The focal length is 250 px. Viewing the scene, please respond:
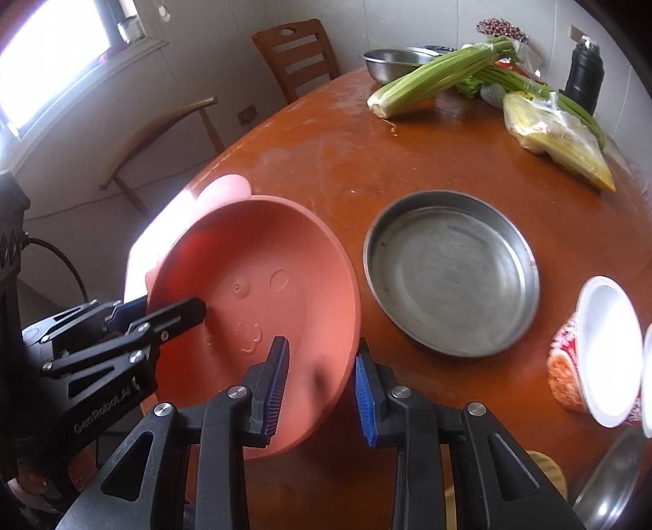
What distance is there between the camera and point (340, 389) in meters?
0.105

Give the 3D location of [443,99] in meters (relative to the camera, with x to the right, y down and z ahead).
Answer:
(0.215, -0.317, 0.323)

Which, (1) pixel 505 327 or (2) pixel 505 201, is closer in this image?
(1) pixel 505 327

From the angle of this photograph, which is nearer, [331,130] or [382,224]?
[382,224]

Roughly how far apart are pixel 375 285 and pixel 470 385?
0.315 feet

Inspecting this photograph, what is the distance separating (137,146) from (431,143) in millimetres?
880

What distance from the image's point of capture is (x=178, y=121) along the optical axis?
2.152ft

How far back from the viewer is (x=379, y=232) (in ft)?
0.616

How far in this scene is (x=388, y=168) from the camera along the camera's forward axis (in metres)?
0.241

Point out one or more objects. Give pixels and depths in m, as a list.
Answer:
- whole round steel pan (450,273): 0.174 m

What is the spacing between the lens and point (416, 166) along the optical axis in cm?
23.8

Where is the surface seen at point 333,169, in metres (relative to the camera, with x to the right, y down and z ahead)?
(0.013, -0.116, 0.251)

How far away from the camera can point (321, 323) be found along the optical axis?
0.124 metres

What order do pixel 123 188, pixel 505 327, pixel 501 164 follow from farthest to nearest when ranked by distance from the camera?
pixel 123 188, pixel 501 164, pixel 505 327

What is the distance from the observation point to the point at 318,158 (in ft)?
0.872

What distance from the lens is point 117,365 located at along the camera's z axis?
0.240ft

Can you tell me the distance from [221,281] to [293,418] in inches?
3.63

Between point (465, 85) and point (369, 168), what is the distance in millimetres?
352
